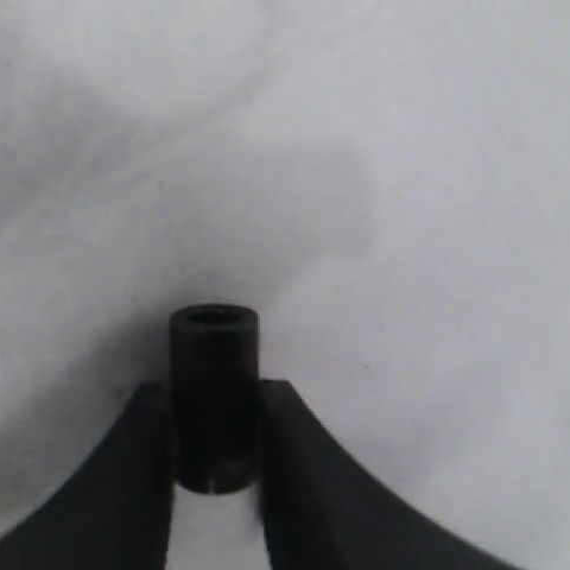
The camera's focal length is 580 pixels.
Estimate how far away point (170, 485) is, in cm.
10.6
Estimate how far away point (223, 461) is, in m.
0.11
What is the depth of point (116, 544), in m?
0.07
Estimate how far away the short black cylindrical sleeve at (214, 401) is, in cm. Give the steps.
Physical size ≈ 3.6 cm
Endpoints: (213, 304), (216, 494)
Apparent size = √((216 − 213)² + (494 − 304)²) = 190 px
Depth = focal length × physical size ÷ apparent size = 580 × 3.6 ÷ 190 = 11.0 cm
